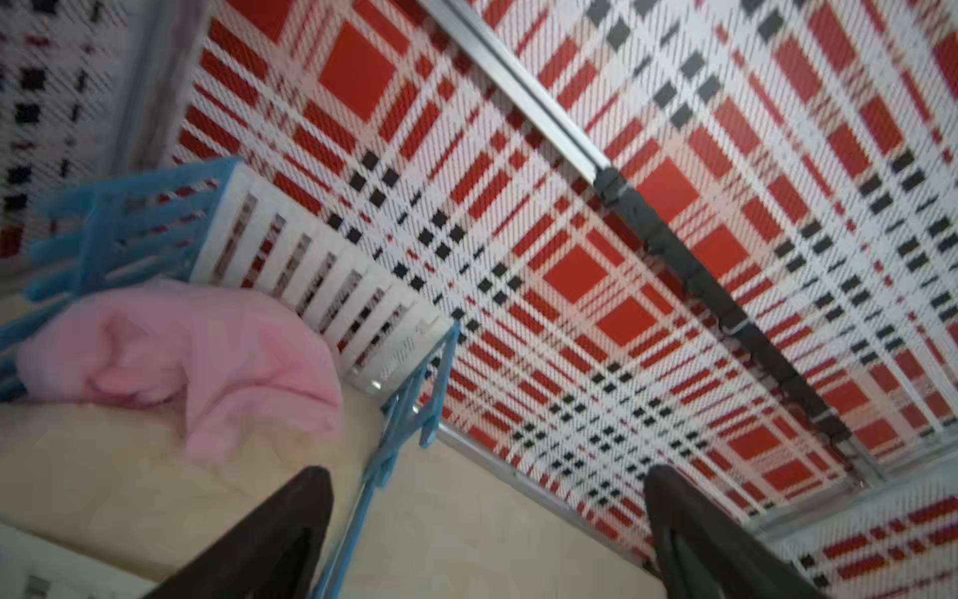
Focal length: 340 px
The gripper's remaining advance to be level with the fluffy pink blanket at pixel (134, 346) is 0.138 meters.
The side-to-side move that centers the gripper on the fluffy pink blanket at pixel (134, 346) is 0.253 meters to the left.
